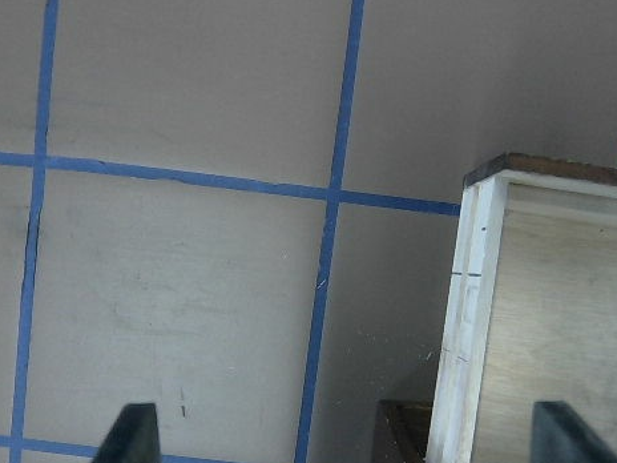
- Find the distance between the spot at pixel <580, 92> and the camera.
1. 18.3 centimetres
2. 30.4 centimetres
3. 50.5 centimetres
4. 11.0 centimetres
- 3
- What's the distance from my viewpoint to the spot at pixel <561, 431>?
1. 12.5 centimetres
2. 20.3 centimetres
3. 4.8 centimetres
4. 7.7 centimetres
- 1
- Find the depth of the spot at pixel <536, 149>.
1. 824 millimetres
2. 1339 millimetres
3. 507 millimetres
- 3
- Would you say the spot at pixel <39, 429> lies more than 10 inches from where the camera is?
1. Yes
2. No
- 1
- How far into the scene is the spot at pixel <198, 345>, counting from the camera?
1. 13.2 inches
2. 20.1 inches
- 2
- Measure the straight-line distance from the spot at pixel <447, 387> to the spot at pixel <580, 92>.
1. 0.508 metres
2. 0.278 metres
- 2
